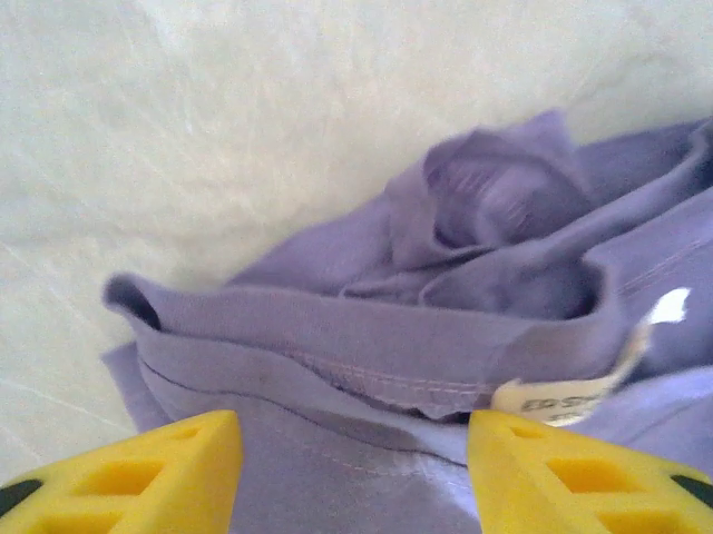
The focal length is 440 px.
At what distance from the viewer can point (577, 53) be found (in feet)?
0.480

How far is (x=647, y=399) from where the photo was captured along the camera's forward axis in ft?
0.340

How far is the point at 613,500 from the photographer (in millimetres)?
58

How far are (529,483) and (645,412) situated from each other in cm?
6.2

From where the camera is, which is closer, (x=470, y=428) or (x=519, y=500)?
(x=519, y=500)

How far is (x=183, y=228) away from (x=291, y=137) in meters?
0.043

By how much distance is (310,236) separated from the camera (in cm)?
12.8

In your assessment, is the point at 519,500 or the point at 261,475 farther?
the point at 261,475

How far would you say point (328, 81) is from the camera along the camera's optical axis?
13.7 cm

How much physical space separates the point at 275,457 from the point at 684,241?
108 mm

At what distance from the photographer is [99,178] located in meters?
0.130

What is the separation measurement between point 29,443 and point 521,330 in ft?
0.464

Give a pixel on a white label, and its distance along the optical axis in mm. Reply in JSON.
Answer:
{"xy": [557, 398], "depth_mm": 89}

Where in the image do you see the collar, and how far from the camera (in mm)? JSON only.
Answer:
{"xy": [390, 356], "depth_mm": 95}

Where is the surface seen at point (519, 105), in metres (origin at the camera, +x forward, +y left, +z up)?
(0.144, -0.056, 0.054)

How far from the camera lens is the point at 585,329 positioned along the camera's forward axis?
0.085m

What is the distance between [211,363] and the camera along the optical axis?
0.105 m

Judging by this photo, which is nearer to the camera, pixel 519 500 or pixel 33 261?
pixel 519 500

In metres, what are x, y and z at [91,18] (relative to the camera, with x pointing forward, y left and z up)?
(0.129, 0.077, 0.075)
